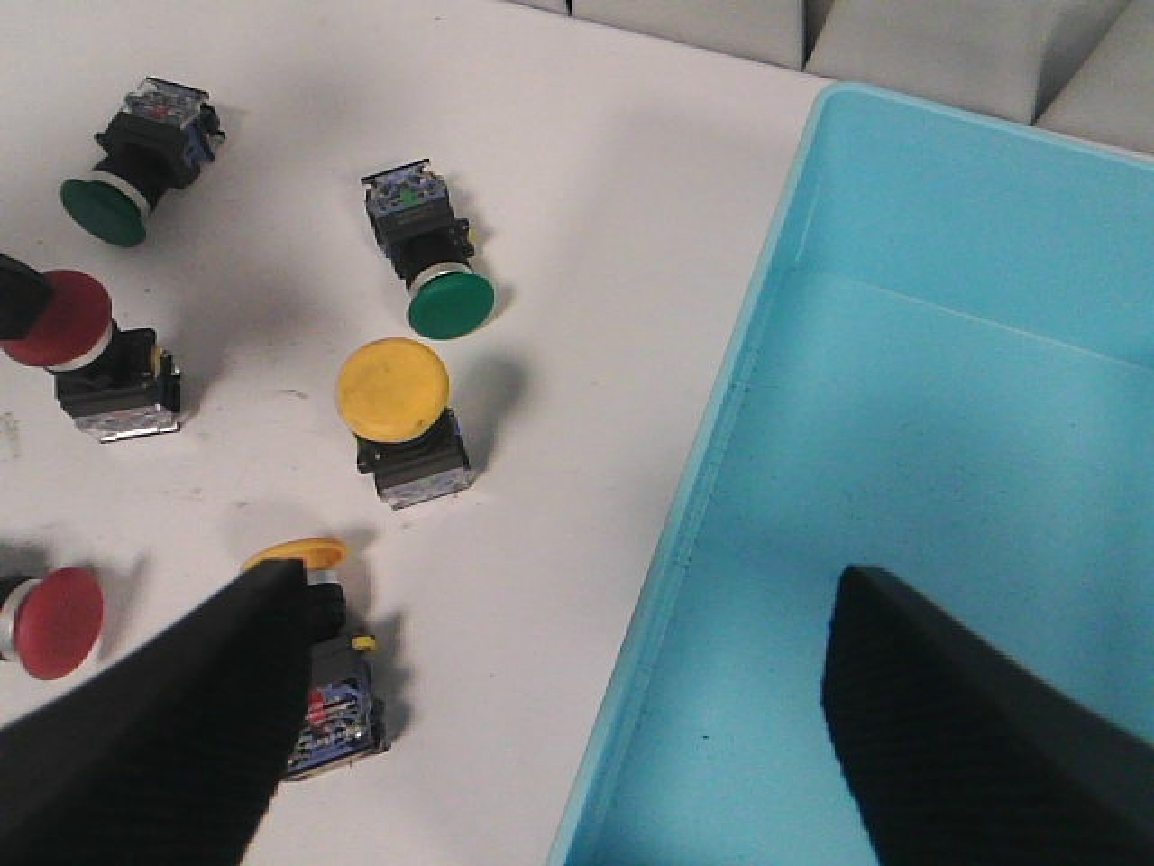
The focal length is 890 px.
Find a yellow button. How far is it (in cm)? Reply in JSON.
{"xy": [393, 379], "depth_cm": 30.0}
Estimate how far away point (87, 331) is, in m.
0.312
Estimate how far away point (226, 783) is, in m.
0.091
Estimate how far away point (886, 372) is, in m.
0.387
